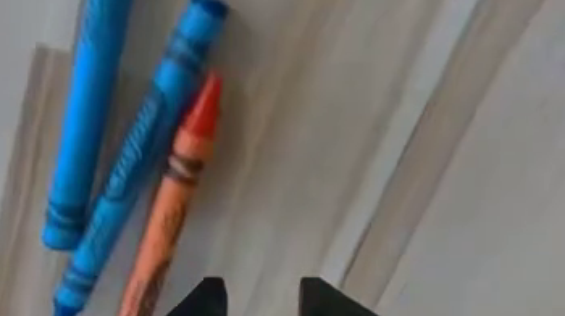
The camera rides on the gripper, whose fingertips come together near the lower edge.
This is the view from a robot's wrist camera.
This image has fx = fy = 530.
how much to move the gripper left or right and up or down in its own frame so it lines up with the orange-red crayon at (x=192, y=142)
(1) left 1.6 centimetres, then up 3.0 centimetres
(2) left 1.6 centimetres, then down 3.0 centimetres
1
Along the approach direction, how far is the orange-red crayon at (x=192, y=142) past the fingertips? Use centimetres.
1.8 centimetres
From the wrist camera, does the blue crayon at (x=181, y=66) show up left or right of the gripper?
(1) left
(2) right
1
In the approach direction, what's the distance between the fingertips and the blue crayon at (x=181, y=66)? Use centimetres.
2.0 centimetres
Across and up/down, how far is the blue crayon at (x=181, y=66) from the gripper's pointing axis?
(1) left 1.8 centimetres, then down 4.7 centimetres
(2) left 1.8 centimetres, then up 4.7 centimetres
2
